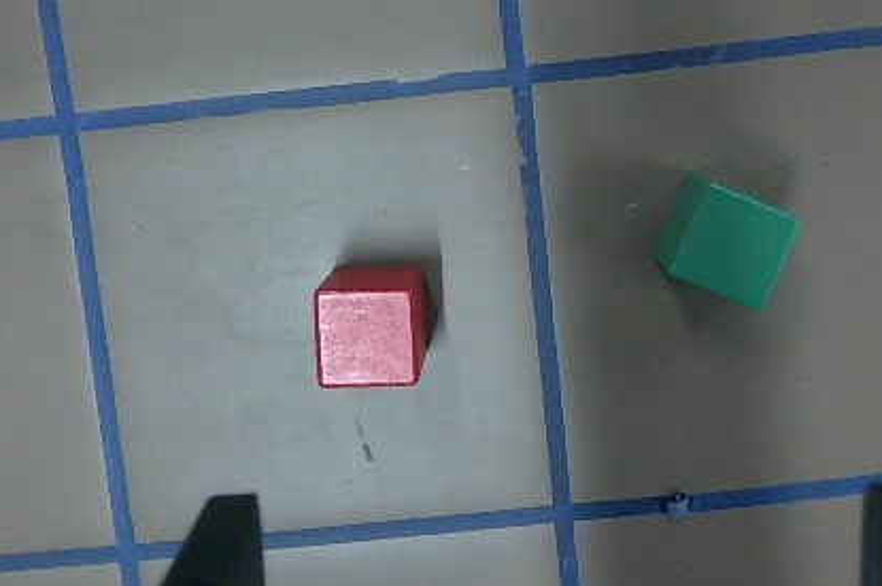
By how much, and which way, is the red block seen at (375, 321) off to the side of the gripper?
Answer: 6.4 cm to the left
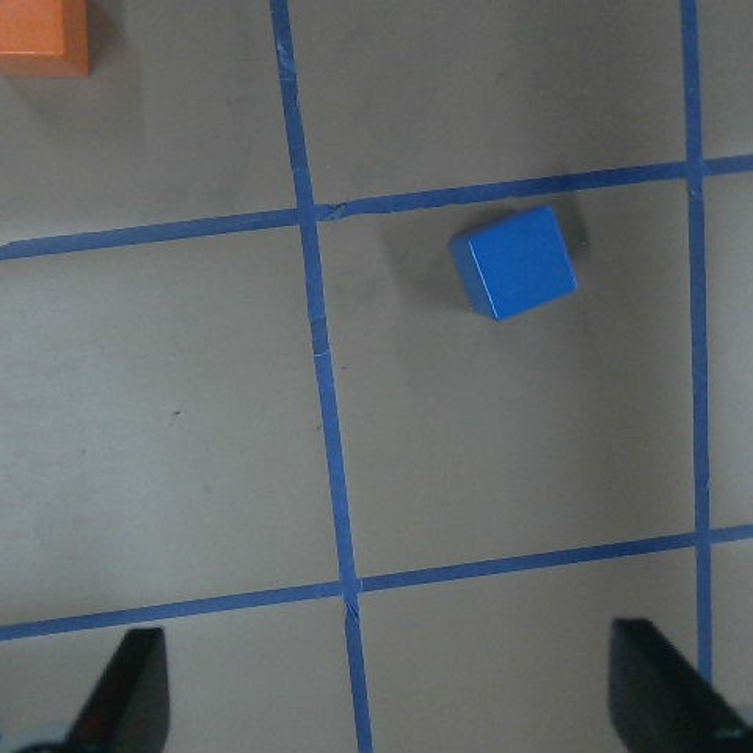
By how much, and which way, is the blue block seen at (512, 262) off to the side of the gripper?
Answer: 8.6 cm to the right
